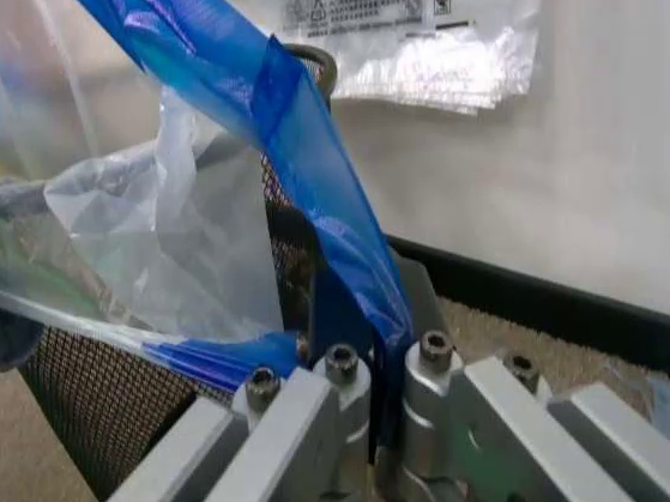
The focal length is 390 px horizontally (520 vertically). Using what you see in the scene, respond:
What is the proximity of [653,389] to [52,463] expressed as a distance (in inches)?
23.71

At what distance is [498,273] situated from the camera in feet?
1.482

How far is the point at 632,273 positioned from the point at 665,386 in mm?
85

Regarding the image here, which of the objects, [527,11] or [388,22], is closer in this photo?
[527,11]

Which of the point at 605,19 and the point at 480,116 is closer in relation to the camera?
the point at 605,19

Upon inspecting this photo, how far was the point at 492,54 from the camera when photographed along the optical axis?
332mm

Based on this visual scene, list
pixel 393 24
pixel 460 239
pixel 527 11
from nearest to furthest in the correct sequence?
1. pixel 527 11
2. pixel 393 24
3. pixel 460 239

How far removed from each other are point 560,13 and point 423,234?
22.4cm

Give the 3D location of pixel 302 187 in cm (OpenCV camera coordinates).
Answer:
(-1.0, -1.4, 11.3)

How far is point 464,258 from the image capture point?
0.474m

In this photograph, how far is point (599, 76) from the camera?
13.43 inches

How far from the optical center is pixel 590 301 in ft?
1.334

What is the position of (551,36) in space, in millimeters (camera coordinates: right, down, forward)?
(190, -141, 346)

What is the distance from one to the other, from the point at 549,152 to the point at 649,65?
0.284 ft

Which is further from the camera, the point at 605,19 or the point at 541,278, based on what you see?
the point at 541,278

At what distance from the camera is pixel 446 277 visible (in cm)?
49.0

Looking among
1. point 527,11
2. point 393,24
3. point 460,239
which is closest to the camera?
point 527,11

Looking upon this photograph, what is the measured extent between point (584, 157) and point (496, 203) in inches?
3.39

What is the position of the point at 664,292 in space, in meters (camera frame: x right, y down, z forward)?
(0.310, 0.030, 0.374)

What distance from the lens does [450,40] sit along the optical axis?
0.351 metres

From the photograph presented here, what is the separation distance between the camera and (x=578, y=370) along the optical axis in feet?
1.337

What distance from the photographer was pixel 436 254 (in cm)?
48.9

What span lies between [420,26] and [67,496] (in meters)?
0.475
